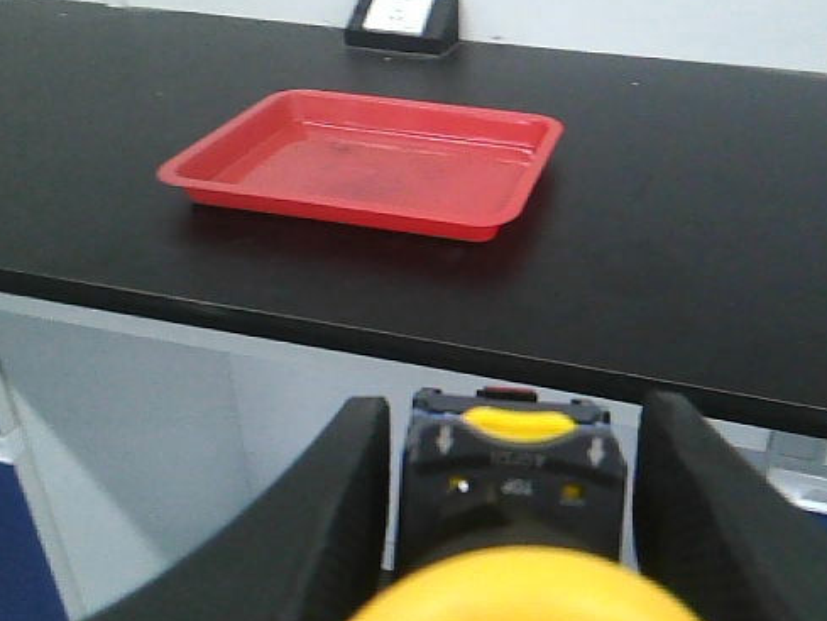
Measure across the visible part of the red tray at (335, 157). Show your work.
Real span ≈ 33.0 cm
Edge pixels: (199, 141), (535, 181)
Span in the image = √((535 − 199)² + (181 − 141)²) = 338 px
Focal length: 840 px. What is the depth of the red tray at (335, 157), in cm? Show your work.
Distance from the camera = focal length × real span ÷ span in the image = 840 × 33.0 ÷ 338 = 82.0 cm
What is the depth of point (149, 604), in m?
0.071
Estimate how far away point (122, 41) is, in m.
1.203
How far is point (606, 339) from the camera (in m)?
0.597
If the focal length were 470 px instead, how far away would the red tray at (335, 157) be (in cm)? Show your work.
Distance from the camera = focal length × real span ÷ span in the image = 470 × 33.0 ÷ 338 = 45.9 cm
